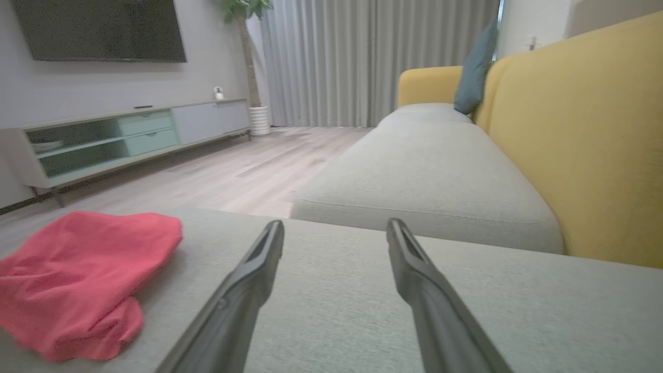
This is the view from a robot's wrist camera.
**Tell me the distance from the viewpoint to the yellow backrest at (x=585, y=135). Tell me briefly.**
448 mm, roughly.

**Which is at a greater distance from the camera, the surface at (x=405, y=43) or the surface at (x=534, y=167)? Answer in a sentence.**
The more distant is the surface at (x=405, y=43).

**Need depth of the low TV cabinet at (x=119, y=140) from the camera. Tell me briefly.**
Depth: 1821 mm.

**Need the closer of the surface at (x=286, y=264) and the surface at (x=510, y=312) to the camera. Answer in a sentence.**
The surface at (x=510, y=312) is the nearer one.

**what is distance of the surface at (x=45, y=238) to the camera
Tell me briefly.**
Around 254 mm.

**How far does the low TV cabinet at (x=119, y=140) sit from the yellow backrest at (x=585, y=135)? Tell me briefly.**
Around 2462 mm, point to point.

